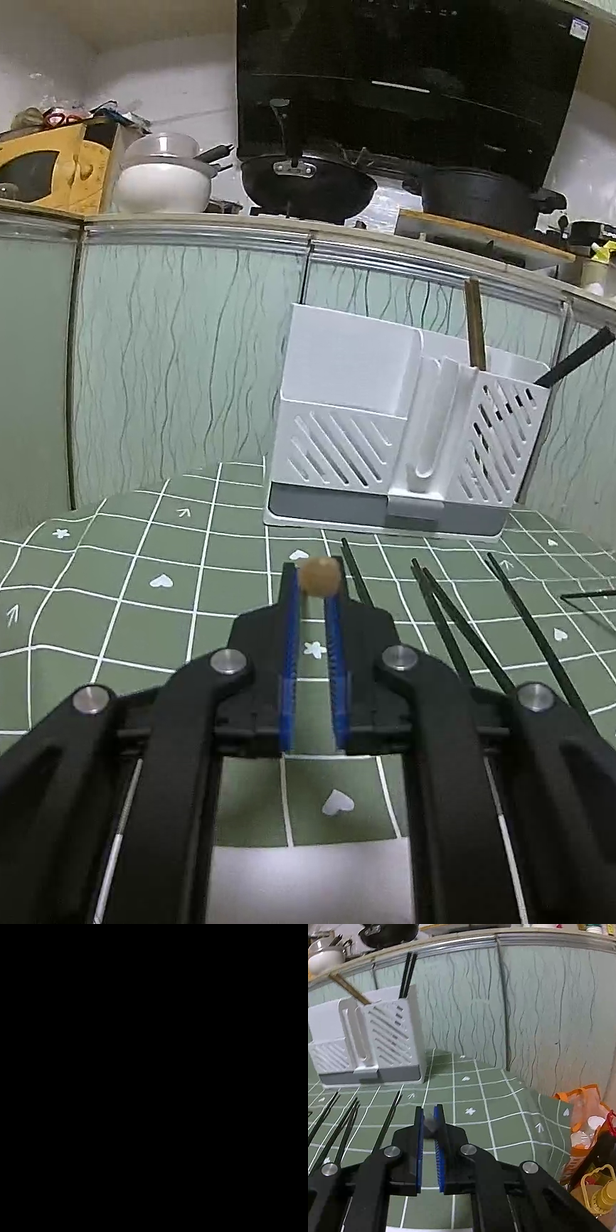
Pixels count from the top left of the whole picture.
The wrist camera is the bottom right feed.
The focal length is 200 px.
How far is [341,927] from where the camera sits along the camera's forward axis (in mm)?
980

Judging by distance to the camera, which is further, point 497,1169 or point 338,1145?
point 338,1145

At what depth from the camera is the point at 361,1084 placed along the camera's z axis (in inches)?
14.68

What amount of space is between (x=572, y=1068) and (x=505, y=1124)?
517 millimetres

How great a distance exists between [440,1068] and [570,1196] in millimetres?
390

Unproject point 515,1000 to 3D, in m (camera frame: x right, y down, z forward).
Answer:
(0.171, -0.233, 0.573)

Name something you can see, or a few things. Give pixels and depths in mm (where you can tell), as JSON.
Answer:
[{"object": "orange bag", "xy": [582, 1104], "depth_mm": 576}, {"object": "white utensil holder", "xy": [366, 1039], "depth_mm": 329}, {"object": "dark chopstick", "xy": [430, 1128]}]

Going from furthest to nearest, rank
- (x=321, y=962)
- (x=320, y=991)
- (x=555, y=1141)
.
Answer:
(x=320, y=991)
(x=321, y=962)
(x=555, y=1141)

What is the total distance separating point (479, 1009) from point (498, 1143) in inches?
19.19

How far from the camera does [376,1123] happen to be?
0.917 feet

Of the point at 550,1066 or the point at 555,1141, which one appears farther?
the point at 550,1066

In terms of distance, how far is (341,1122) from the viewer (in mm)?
266

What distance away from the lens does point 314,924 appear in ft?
3.097

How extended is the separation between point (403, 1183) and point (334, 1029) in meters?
0.372

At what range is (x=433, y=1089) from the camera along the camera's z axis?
1.170ft

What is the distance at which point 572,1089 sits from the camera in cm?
68.2

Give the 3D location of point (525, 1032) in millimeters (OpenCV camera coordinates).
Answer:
(211, -144, 616)

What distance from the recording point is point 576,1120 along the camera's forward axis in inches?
21.99
